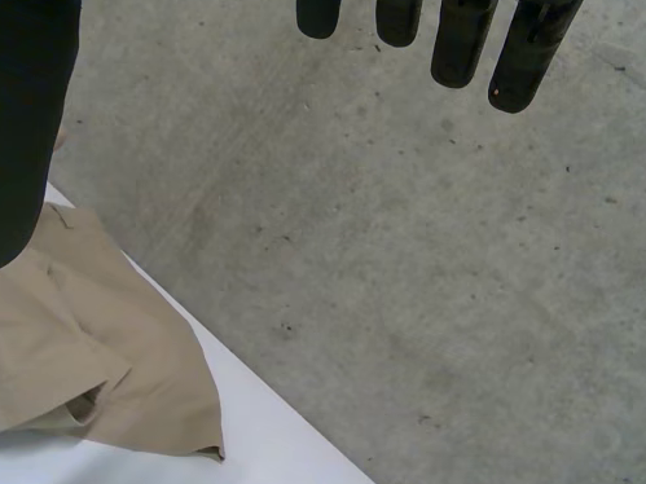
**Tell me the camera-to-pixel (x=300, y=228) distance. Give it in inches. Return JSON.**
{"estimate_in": 26.0}

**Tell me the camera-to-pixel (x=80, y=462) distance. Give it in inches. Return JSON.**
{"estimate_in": 15.6}

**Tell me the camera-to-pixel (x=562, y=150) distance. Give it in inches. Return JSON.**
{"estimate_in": 23.3}

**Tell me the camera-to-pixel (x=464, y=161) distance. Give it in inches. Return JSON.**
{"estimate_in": 24.2}

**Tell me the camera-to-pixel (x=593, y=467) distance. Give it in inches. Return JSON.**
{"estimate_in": 24.1}

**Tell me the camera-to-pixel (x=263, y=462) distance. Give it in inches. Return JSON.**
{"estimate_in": 21.5}

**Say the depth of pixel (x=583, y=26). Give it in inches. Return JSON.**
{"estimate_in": 22.8}

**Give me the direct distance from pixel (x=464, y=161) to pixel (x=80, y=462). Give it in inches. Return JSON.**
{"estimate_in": 19.7}

